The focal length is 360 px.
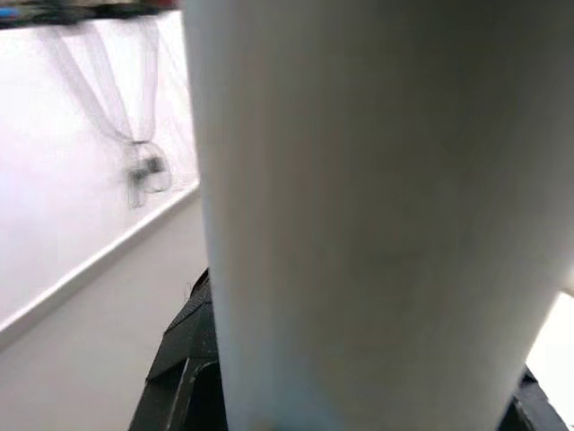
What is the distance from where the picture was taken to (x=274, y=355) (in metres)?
0.058

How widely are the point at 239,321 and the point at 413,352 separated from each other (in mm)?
27

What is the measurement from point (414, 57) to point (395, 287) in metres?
0.030

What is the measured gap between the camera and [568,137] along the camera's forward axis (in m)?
0.046

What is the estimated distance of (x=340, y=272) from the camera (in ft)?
0.164

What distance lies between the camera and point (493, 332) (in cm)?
5.3

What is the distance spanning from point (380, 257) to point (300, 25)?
31mm

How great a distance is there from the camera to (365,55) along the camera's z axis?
0.043 m

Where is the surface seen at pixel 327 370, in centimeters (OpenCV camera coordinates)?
(0.6, 2.5, 5.7)

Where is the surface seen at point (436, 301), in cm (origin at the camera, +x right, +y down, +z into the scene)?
(2.1, 1.3, 5.0)

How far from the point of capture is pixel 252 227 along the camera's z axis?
5.1 centimetres

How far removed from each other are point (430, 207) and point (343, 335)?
23 mm

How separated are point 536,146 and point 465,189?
0.033 feet

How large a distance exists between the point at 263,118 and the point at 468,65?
2.6 cm

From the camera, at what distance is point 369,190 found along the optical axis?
0.046 metres

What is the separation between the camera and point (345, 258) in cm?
4.9

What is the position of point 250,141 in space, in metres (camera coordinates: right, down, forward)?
(-0.005, -0.009, 0.047)

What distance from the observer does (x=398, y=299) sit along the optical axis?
5.0 centimetres
